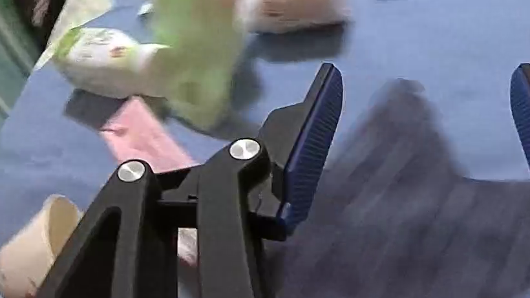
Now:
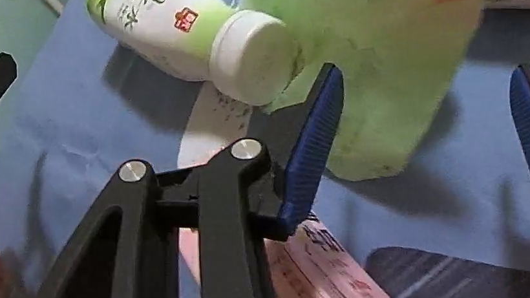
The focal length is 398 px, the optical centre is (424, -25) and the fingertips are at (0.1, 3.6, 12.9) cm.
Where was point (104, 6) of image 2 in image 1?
[67, 54]
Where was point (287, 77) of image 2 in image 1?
[185, 91]
